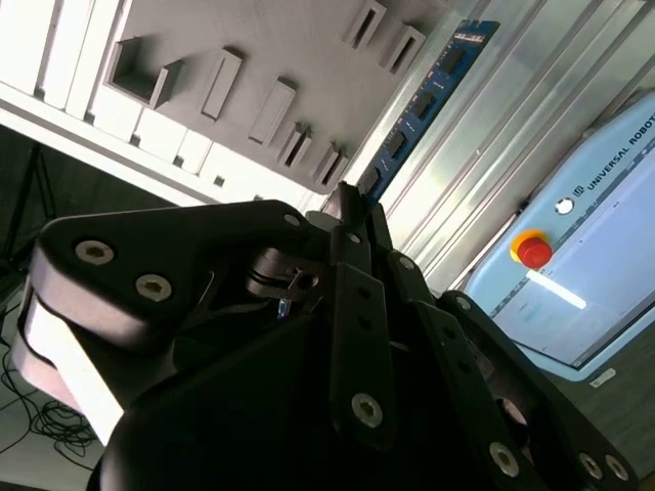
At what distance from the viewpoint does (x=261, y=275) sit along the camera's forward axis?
0.112 meters

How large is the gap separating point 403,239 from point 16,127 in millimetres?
367

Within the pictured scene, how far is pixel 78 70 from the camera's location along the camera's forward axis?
0.324m

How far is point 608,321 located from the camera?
1.506 ft

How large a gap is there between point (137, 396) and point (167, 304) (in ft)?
0.051

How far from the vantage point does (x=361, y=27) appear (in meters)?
0.304

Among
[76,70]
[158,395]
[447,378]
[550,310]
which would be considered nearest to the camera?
[158,395]

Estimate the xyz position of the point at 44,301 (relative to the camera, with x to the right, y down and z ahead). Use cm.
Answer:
(-5.1, 1.1, 7.3)

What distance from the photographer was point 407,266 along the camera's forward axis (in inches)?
5.18

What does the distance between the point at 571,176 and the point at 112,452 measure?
407 mm

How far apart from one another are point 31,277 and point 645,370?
8.025ft

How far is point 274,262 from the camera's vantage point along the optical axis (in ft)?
0.363

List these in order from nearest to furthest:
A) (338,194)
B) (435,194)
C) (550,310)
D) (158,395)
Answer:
(158,395) < (338,194) < (435,194) < (550,310)

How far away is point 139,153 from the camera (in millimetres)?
362

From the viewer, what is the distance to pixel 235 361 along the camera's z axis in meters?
0.072

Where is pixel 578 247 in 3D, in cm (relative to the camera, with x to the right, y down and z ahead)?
(25.4, 0.5, 40.4)

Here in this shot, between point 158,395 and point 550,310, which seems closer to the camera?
point 158,395

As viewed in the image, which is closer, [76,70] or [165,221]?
[165,221]

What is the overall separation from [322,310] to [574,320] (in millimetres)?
461

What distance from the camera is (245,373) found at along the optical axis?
70 millimetres

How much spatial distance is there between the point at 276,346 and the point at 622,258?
46.4cm

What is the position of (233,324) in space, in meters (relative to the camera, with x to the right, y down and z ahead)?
(-0.023, 0.021, 0.101)

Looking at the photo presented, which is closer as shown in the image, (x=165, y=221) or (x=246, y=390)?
(x=246, y=390)
